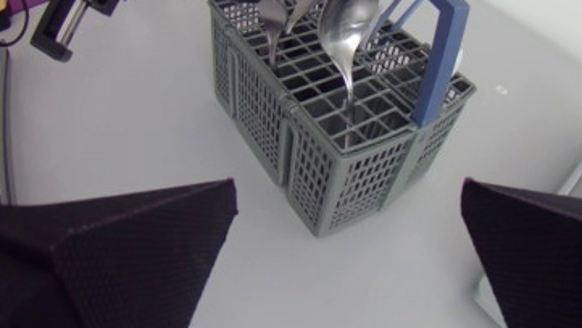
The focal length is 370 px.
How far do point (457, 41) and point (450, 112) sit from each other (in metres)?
0.09

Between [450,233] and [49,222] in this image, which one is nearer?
[49,222]

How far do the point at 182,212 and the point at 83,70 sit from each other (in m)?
0.44

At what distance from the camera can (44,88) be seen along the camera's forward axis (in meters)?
0.40

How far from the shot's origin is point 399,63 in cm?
28.1

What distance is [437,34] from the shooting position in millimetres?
191

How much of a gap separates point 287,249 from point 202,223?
0.23 m

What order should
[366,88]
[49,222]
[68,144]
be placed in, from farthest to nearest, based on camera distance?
1. [68,144]
2. [366,88]
3. [49,222]

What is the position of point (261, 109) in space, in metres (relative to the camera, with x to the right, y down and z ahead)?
(-0.024, -0.043, 0.293)

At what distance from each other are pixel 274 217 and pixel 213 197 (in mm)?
235

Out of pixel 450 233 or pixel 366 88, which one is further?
pixel 450 233

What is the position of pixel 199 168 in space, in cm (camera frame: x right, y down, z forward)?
(-8.9, 0.7, 35.0)

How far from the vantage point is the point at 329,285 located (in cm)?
28.9

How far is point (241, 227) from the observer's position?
0.32 metres

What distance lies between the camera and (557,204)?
58mm

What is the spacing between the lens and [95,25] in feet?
1.59

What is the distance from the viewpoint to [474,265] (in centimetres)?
30.0

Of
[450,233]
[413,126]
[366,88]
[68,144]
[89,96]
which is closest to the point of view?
[413,126]

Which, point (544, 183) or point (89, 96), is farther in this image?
point (89, 96)

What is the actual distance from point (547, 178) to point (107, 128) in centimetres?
51.2

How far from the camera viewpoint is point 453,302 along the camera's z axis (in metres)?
0.28

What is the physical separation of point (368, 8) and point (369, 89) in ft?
0.23

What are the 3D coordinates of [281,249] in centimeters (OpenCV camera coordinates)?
(-1.0, 7.2, 30.6)
